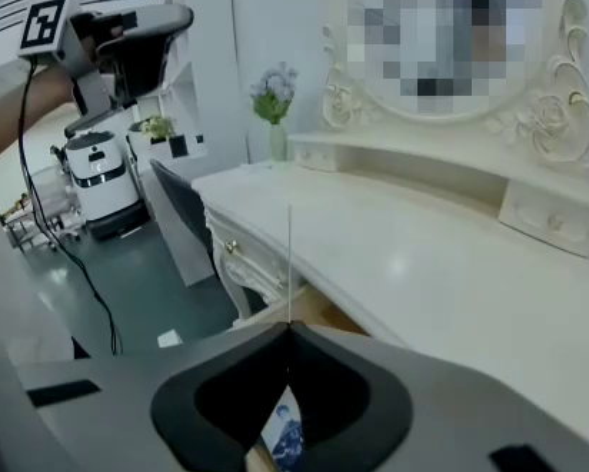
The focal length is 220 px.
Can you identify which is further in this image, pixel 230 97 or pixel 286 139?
pixel 230 97

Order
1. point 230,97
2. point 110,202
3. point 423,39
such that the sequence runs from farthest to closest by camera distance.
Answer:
point 110,202
point 230,97
point 423,39

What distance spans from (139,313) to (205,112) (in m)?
1.235

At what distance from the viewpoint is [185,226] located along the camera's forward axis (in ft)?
3.687

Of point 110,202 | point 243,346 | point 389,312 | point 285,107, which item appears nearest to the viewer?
point 243,346

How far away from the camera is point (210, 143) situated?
1063 mm

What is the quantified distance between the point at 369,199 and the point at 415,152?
0.125 m

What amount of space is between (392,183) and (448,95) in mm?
228

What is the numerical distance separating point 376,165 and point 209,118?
91.8cm

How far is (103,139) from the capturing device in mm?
1675

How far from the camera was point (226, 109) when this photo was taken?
102.5 cm

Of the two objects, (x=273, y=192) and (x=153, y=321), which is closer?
(x=273, y=192)

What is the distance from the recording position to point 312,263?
9.55 inches

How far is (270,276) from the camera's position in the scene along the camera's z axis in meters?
0.396

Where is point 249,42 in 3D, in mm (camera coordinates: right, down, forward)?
(-218, -915, 789)

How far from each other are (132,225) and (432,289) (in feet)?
8.749

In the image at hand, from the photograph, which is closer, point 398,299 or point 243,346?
point 243,346

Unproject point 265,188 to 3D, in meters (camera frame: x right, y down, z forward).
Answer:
(-0.067, -0.109, 0.480)

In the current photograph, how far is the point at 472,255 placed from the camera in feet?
0.735

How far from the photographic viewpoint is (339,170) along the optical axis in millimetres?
555

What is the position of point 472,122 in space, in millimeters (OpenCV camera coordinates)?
(355, -219, 321)

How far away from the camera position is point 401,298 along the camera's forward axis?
18.8cm

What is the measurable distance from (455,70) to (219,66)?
1.080 meters
